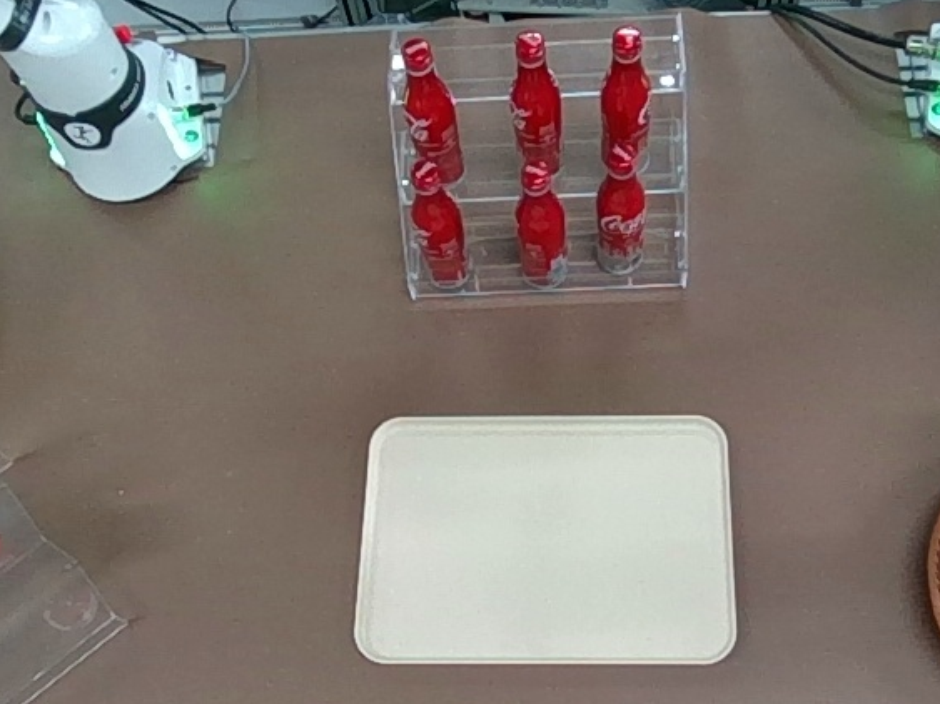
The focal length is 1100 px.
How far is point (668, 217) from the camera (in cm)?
125.5
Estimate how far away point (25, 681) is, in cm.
108.4
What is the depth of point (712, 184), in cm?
127.1
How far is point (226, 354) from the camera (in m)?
1.224
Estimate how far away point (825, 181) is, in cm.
127.3
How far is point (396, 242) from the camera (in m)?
1.260
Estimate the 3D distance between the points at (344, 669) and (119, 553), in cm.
27.5
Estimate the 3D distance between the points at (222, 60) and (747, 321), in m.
0.742
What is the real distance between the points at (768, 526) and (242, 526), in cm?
54.2
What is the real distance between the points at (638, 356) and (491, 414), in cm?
17.3
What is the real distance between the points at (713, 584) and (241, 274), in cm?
64.2
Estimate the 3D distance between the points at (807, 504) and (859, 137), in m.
0.468
